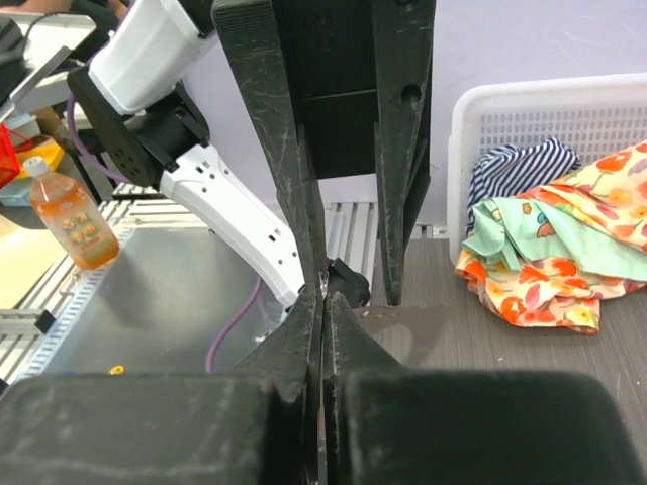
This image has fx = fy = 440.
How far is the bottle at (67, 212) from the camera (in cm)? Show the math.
Actual span ≈ 20.0 cm
Opposite edges: (32, 158), (102, 265)
Apparent span = √((102 − 32)² + (265 − 158)²) = 128 px
Distance = focal length × actual span ÷ apparent span = 440 × 20.0 ÷ 128 = 68.8 cm
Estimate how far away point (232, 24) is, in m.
0.149
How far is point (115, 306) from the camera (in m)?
0.702
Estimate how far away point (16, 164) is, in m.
2.673
